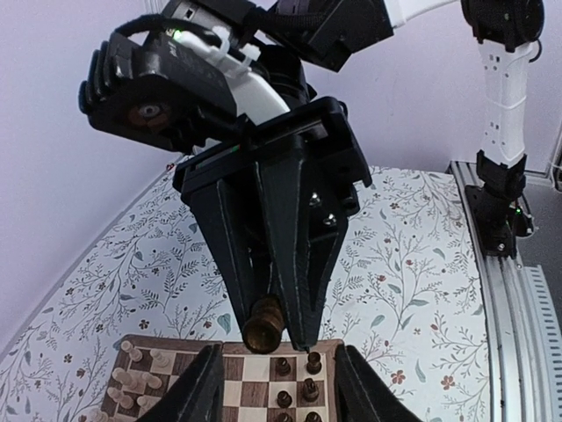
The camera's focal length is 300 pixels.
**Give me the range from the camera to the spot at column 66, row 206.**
501 millimetres

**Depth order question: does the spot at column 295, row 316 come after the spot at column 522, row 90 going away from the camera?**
no

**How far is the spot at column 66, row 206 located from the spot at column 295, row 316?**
586 millimetres

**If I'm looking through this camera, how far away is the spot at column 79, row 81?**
487 millimetres

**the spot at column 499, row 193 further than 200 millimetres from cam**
yes

